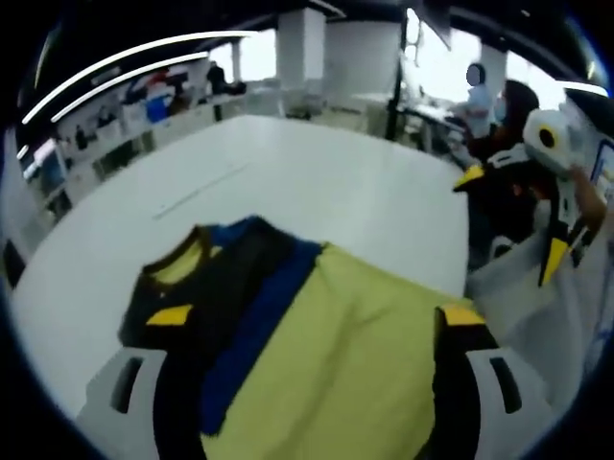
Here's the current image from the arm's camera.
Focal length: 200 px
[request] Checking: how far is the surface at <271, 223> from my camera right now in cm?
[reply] 35.4 cm
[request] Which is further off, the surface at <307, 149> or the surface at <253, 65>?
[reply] the surface at <253, 65>
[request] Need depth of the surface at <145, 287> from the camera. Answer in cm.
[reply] 21.9 cm
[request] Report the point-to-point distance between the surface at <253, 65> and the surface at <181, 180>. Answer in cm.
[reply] 523.1 cm
